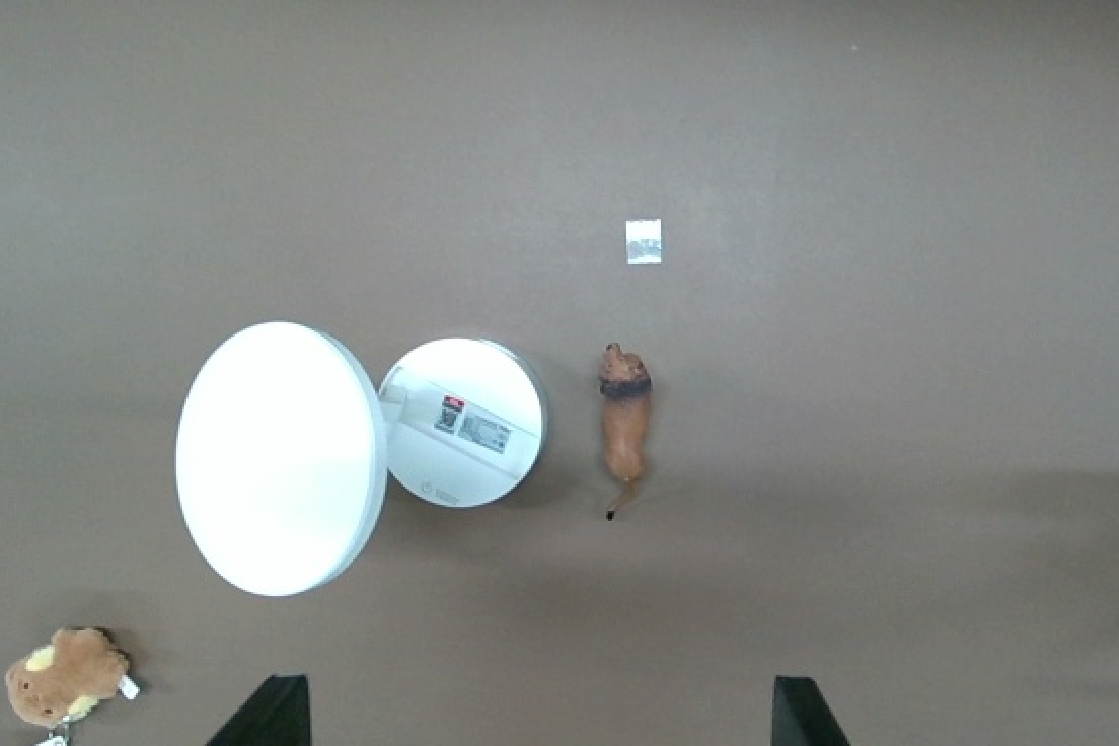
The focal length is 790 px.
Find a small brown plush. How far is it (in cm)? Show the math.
Pixel: (76, 672)
Endpoints: (43, 647), (90, 710)
Apparent size = √((90 - 43)² + (710 - 647)²) = 79 px
Real size ≈ 5.9 cm
Depth = focal length × real size / apparent size = 790 × 5.9 / 79 = 59.0 cm
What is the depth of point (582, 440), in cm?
56.9
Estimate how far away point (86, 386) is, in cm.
58.6
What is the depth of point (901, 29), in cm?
52.5
